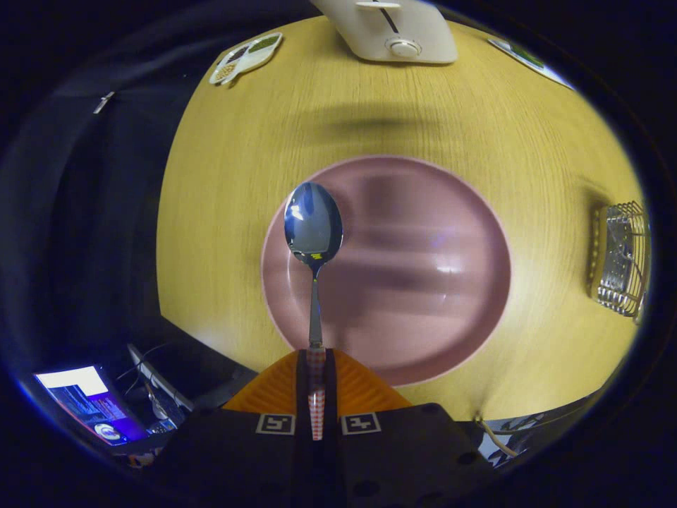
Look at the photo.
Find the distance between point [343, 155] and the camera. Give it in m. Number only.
0.203

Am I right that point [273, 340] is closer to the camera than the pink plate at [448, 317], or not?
No

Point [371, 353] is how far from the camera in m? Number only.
0.192

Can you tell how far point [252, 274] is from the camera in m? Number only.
0.246

